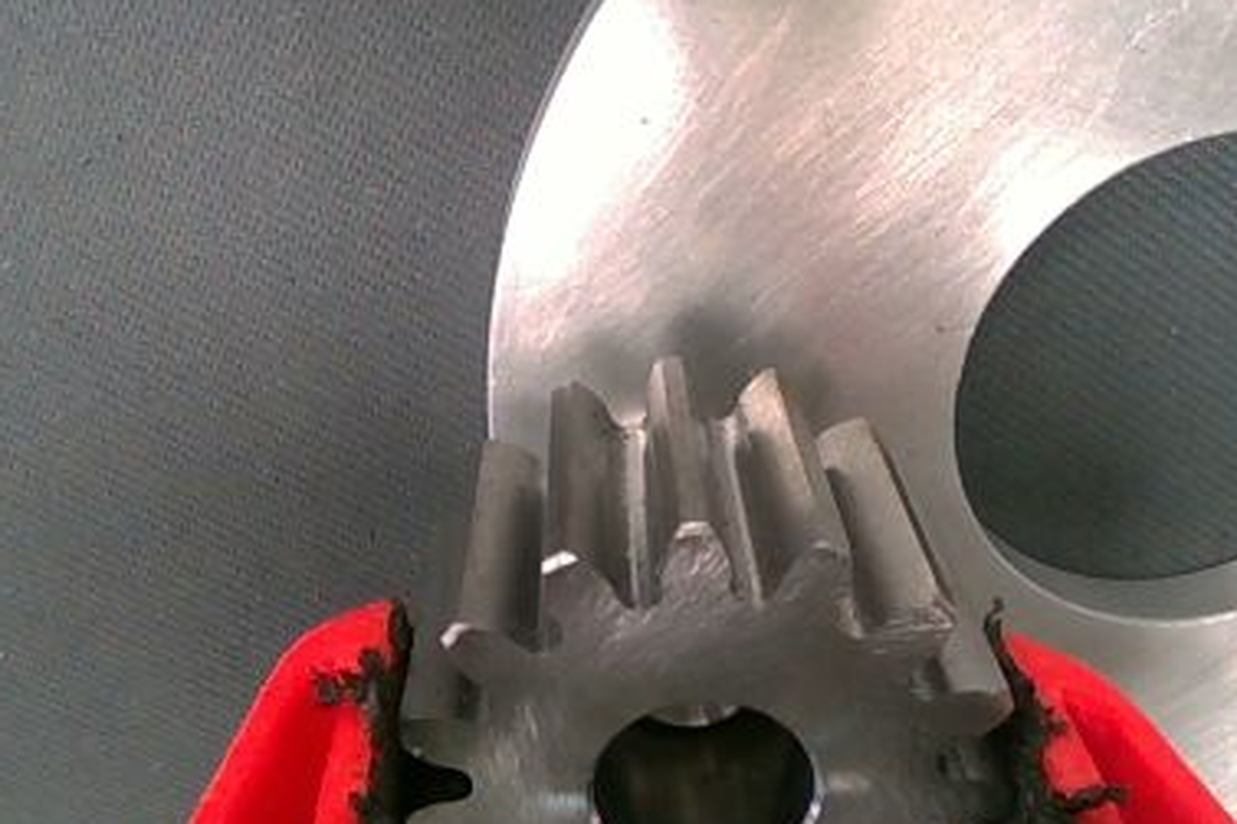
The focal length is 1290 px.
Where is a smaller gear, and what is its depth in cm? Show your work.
Pixel: (690, 750)
Opposite edges: (458, 614), (996, 776)
Apparent span = √((996 - 458)² + (776 - 614)²) = 562 px
True span ≈ 3.7 cm
Depth = focal length × true span / apparent span = 1290 × 3.7 / 562 = 8.5 cm
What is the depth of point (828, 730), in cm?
8.2
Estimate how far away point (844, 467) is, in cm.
9.5
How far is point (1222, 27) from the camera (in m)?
0.106
